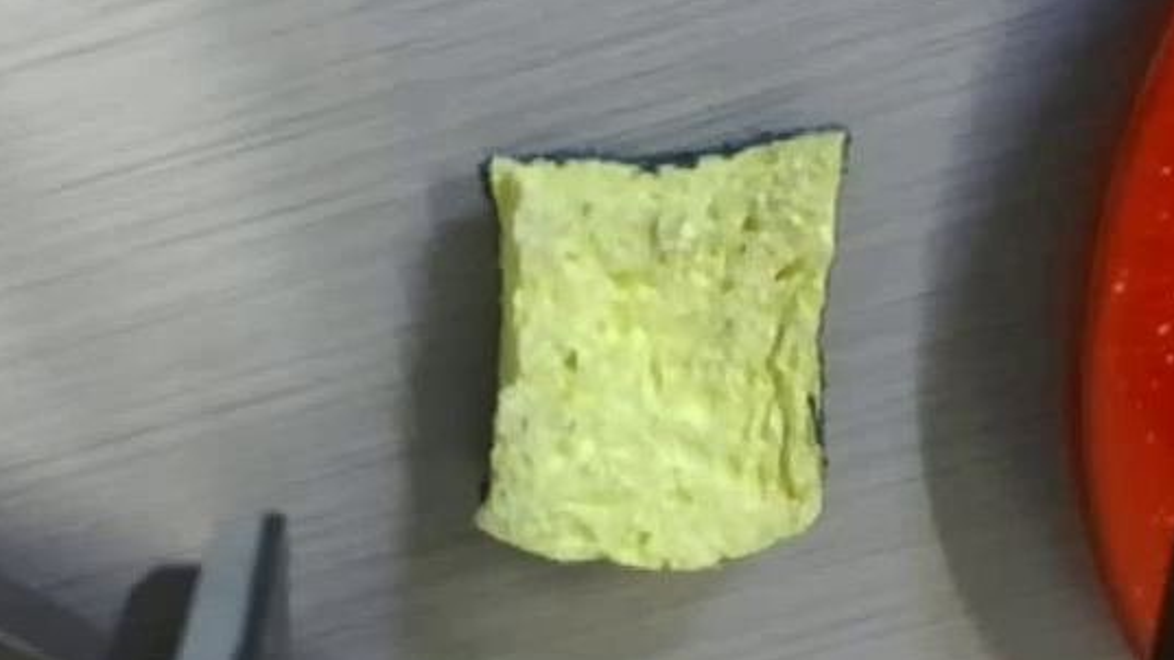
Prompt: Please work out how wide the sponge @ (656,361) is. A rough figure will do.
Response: 5 centimetres

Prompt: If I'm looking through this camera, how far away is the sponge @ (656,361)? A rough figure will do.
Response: 24 centimetres

